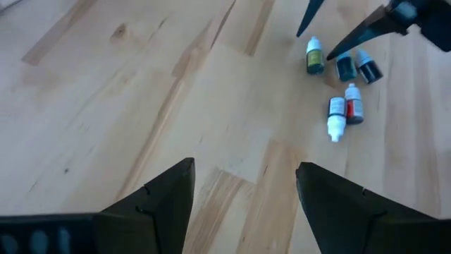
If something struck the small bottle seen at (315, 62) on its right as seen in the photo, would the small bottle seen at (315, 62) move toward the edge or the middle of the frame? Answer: the middle
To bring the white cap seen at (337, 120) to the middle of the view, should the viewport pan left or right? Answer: right
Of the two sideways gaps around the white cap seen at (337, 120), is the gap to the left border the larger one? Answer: yes
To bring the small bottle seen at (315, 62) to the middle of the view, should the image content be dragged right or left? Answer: left
